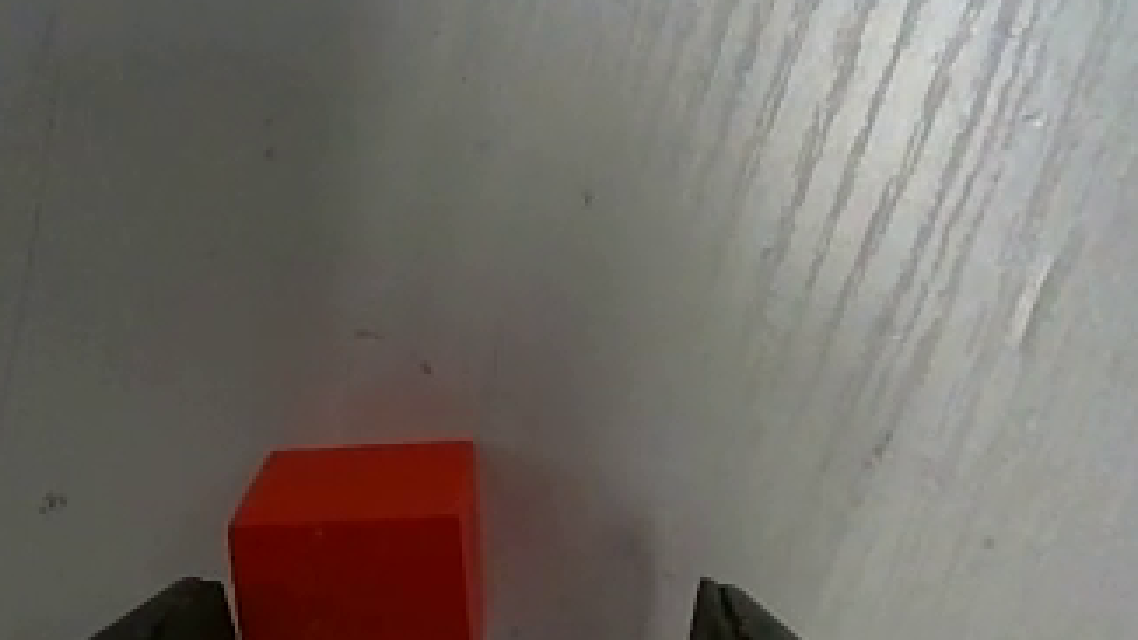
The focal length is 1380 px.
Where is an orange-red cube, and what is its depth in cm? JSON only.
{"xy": [358, 582], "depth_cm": 14.5}
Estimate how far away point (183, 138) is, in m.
0.15
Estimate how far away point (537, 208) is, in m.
0.16
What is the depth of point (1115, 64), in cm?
15.0
